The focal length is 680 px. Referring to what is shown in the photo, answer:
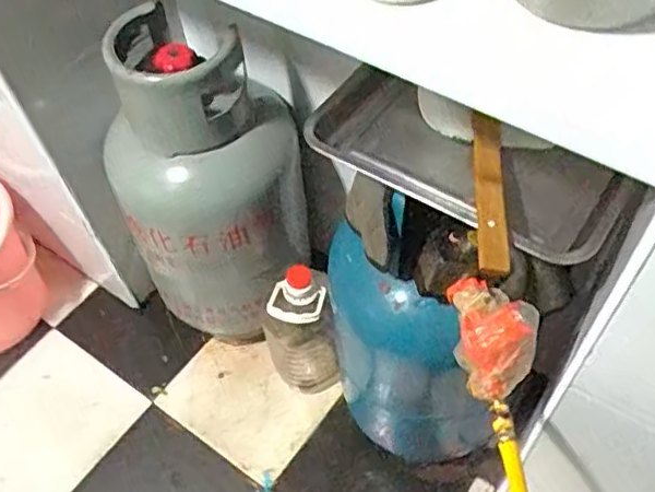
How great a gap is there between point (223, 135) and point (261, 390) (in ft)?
1.815

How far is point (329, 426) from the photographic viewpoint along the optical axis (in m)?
1.303

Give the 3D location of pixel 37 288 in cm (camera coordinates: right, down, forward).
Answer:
(-70.9, 10.3, 168.9)

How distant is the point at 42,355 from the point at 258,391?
0.446 metres

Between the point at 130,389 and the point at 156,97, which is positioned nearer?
the point at 156,97

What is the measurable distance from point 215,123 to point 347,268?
0.993ft

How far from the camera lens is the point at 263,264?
1206mm

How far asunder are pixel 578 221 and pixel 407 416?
50.0 centimetres

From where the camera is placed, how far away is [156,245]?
3.835ft

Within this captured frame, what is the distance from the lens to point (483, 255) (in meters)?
0.632

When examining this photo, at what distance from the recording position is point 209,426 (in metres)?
1.350

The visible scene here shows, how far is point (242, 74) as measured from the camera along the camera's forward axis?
1.045 meters

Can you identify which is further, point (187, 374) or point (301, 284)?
point (187, 374)

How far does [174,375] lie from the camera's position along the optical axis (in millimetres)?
1423

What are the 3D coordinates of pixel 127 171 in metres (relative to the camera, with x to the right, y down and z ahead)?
(-0.337, -0.126, 1.158)

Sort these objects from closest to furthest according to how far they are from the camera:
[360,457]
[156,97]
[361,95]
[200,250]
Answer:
1. [361,95]
2. [156,97]
3. [200,250]
4. [360,457]

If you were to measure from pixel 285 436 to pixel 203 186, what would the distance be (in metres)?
0.518

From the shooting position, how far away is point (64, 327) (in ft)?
4.691

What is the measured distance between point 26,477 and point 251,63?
873 mm

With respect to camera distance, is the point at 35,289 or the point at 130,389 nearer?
the point at 130,389

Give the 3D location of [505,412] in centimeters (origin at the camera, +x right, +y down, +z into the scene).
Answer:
(18.0, 16.8, 67.5)

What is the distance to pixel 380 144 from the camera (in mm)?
803

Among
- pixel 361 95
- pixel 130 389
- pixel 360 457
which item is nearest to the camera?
pixel 361 95
